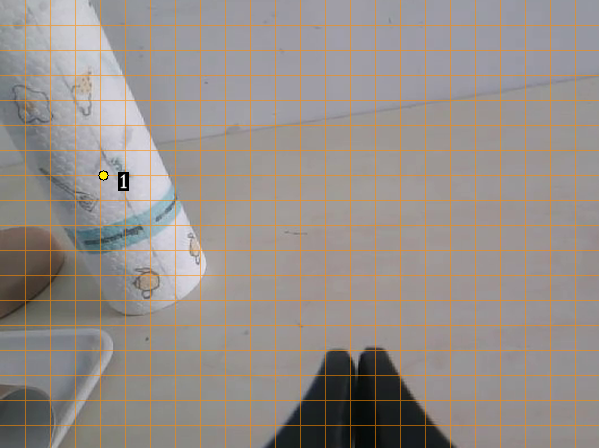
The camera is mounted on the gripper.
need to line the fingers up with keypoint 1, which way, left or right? left
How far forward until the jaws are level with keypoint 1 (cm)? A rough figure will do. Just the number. 26
